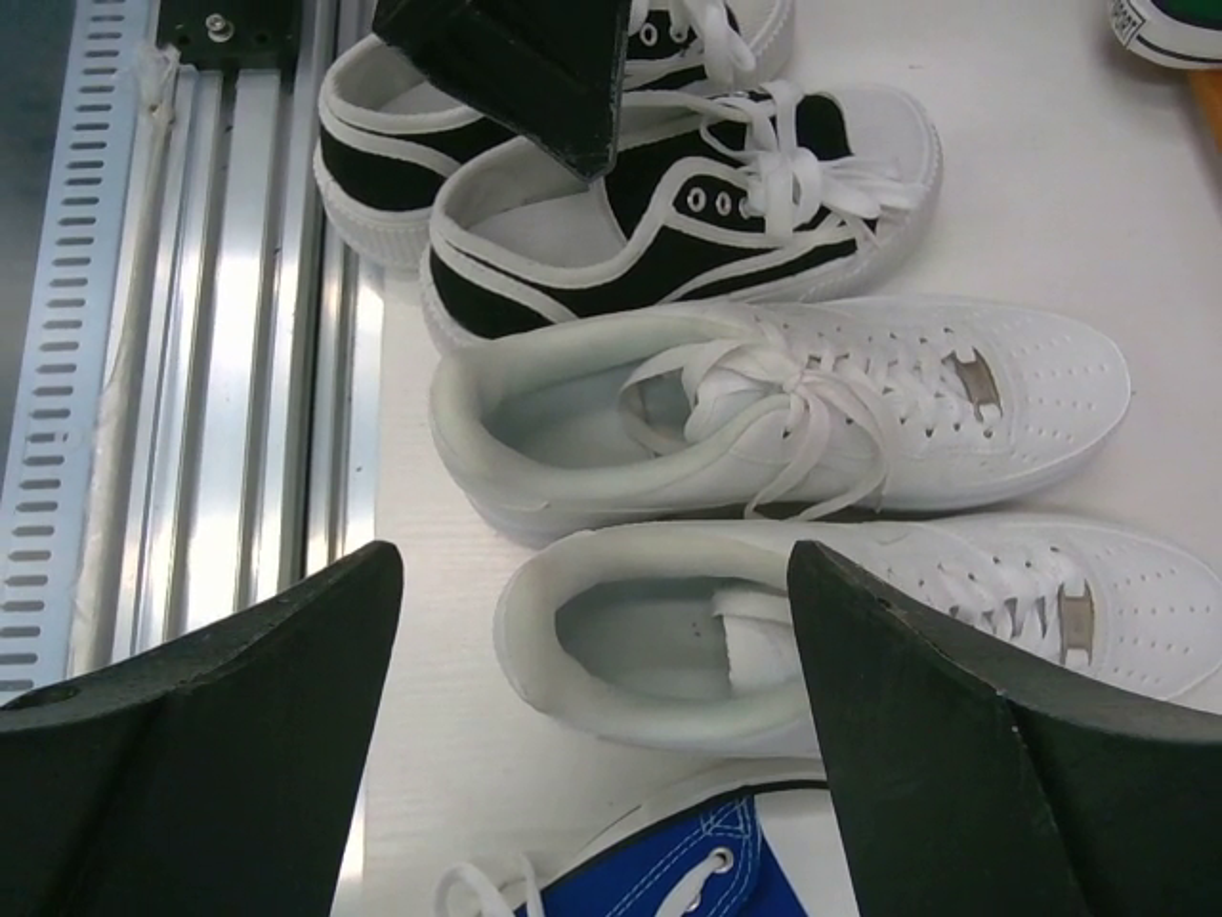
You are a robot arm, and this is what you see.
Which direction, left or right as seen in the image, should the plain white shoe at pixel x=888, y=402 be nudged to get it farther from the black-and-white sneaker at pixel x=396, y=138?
right
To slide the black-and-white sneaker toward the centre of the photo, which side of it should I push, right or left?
left
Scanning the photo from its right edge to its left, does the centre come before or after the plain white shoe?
after
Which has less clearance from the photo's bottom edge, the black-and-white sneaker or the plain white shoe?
the plain white shoe
